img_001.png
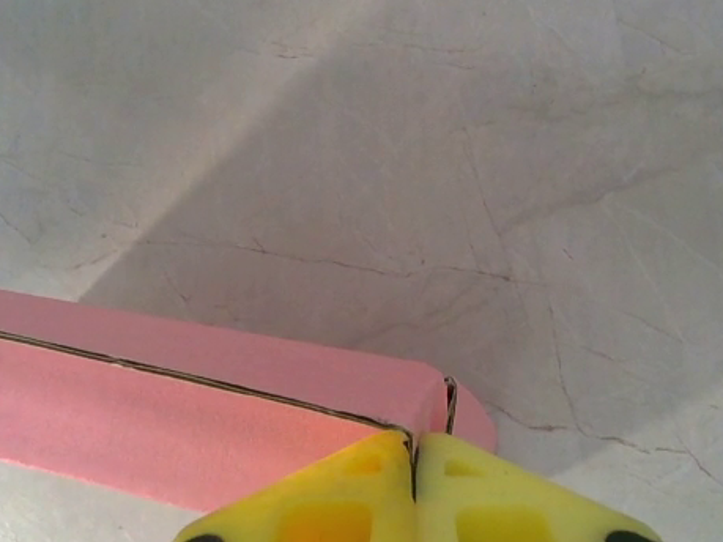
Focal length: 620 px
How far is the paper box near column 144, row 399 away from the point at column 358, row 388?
38mm

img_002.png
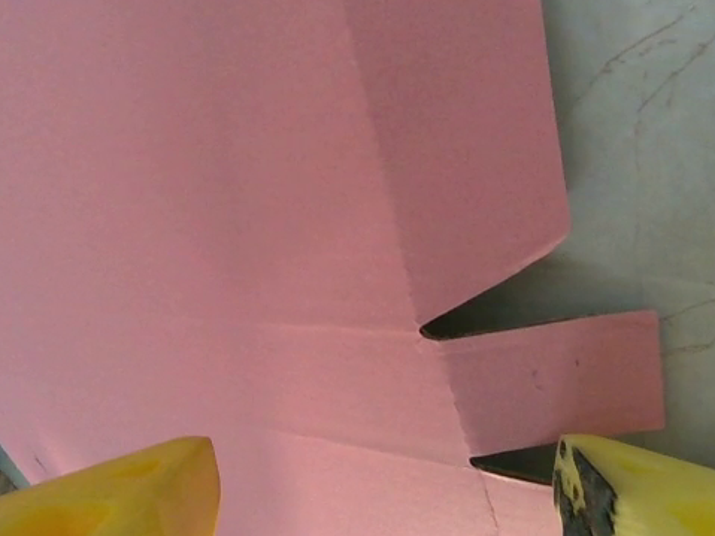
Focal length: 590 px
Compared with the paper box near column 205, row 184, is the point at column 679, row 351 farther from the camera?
no

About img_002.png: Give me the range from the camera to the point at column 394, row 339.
108mm

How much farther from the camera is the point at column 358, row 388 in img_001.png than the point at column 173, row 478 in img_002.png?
29mm

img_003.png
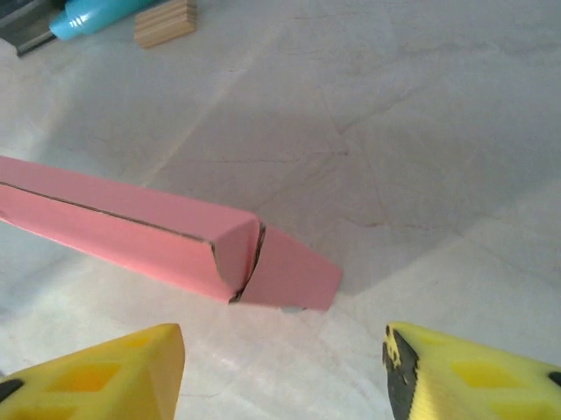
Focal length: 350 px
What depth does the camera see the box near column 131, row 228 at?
113mm

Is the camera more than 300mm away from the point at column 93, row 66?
yes

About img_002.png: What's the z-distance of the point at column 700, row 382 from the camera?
92mm

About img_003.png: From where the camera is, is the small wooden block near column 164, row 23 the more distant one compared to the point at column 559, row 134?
yes

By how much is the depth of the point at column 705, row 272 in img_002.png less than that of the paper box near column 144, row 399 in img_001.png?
29mm

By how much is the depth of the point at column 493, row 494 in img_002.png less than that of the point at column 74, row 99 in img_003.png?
249mm

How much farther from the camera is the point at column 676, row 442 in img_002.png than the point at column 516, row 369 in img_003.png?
35mm

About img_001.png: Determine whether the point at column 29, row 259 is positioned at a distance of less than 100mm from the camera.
no

